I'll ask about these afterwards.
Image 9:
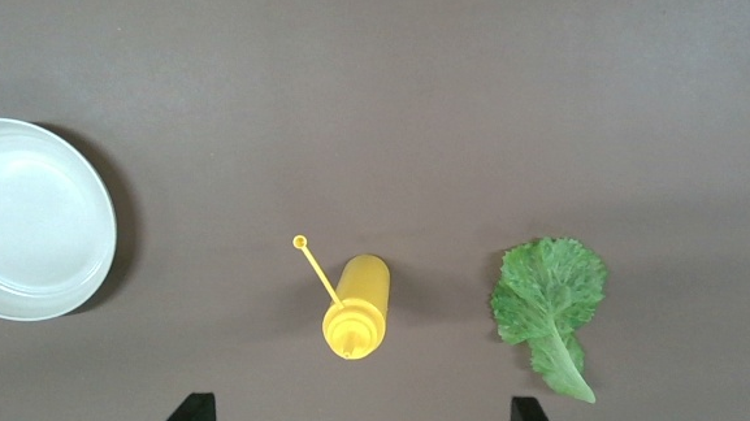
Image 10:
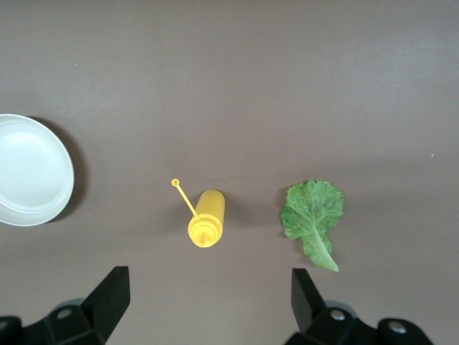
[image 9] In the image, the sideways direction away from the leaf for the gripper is left.
